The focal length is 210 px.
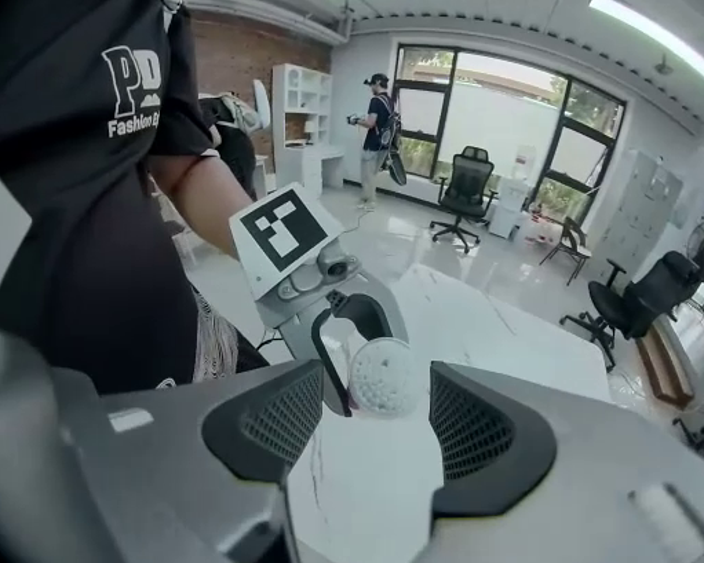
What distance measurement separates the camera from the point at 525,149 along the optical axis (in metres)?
1.797

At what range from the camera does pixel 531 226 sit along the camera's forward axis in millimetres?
2071

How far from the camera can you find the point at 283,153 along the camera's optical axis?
268.8 centimetres

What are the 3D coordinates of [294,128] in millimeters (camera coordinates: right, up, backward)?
(-961, 2359, -2740)

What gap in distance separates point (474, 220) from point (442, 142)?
4.491ft

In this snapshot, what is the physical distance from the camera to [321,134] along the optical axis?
3163mm

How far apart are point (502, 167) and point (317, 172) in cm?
284.7

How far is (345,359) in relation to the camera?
16.34 inches

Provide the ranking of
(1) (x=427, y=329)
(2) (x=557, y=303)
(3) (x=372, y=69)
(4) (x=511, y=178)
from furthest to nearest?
(3) (x=372, y=69) → (4) (x=511, y=178) → (2) (x=557, y=303) → (1) (x=427, y=329)

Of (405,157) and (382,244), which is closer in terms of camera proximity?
(382,244)

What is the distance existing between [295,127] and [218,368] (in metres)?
3.615

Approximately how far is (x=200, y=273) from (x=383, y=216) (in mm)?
2223

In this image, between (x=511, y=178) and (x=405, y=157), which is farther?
(x=405, y=157)

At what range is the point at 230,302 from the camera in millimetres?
1569

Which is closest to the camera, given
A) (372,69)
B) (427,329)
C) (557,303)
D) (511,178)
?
(427,329)

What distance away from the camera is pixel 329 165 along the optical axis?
335.3cm

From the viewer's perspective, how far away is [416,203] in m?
3.166

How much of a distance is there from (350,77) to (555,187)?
3.787 metres

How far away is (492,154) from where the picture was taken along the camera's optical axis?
236.8cm

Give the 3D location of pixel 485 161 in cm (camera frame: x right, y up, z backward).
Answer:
(157.7, 142.0, -193.9)

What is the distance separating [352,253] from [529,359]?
176.0 cm

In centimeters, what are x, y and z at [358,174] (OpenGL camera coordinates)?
(9.9, 196.3, -351.3)

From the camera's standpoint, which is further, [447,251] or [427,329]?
[447,251]
